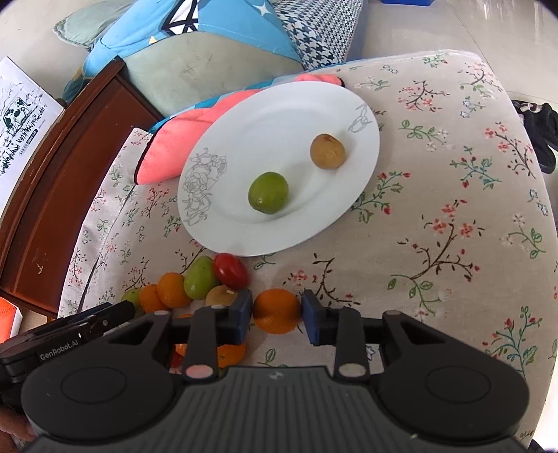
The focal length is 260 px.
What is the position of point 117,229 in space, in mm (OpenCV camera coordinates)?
(-236, -8, 338)

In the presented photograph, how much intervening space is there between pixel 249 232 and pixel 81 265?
30.9cm

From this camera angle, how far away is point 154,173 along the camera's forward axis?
1.030 ft

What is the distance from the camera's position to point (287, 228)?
0.189 m

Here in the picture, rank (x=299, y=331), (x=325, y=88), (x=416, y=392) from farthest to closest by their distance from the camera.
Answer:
(x=325, y=88) → (x=299, y=331) → (x=416, y=392)

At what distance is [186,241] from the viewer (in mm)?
247

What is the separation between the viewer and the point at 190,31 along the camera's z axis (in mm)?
285

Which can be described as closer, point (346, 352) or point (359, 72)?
point (346, 352)

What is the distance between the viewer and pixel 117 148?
0.401 meters

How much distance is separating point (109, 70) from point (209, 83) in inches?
8.06

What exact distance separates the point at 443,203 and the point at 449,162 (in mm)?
40

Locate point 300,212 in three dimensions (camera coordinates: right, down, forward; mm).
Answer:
(18, -16, 191)

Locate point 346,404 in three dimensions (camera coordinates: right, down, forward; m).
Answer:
(0.015, 0.036, 0.045)

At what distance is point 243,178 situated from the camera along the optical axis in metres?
0.241

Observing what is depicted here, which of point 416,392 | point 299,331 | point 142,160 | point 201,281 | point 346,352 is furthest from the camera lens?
point 142,160

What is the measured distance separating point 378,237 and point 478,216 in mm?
76

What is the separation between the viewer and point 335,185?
0.613 feet

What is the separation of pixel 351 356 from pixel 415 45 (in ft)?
3.881

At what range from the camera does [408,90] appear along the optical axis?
0.703 ft

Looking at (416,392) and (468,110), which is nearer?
(416,392)

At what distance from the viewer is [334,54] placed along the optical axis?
0.400 metres

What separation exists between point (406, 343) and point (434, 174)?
0.499 ft

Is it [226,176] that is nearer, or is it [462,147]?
[462,147]
